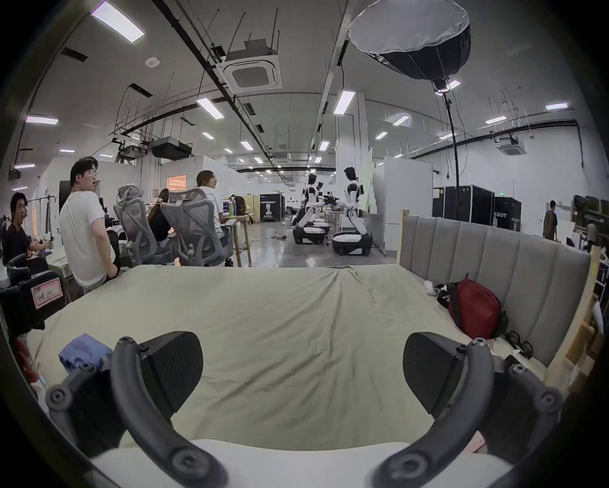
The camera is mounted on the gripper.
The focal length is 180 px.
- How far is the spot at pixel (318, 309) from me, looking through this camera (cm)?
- About 66 centimeters from the camera.
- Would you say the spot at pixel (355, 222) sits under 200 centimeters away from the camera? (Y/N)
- N.
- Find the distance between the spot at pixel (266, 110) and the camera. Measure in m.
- 5.55 meters or so.
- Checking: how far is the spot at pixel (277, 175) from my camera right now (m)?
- The camera is 7.31 meters from the spot at pixel (277, 175).
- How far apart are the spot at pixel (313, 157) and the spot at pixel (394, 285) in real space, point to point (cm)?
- The distance is about 748 centimeters.
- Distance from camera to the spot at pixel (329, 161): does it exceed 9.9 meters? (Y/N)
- N.
